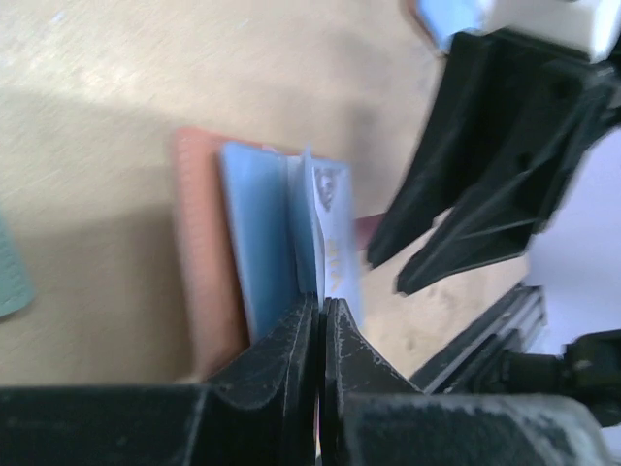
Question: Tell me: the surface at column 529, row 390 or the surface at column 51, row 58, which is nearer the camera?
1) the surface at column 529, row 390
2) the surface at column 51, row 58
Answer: 2

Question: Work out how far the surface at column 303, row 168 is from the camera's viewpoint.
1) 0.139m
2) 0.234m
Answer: 1

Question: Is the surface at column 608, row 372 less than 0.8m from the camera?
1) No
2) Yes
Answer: 2

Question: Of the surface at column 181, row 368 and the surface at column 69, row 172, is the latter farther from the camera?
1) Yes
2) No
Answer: 2

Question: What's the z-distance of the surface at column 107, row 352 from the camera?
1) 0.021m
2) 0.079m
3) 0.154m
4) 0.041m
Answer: 3

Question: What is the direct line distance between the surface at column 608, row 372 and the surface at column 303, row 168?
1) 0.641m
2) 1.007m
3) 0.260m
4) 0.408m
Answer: 4

